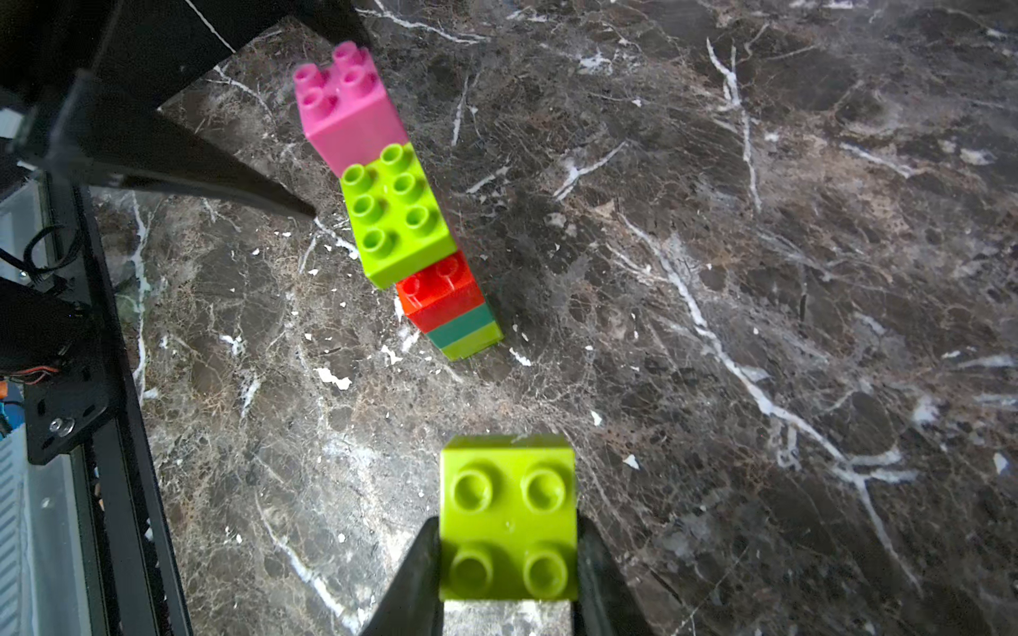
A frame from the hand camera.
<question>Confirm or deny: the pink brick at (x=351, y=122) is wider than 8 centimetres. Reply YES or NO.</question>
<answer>NO.</answer>
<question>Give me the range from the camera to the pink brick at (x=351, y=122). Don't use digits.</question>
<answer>Thirteen centimetres.</answer>
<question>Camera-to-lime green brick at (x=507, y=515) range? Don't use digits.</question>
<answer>Eight centimetres.</answer>
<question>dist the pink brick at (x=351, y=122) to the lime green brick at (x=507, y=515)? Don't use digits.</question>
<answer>Thirteen centimetres.</answer>
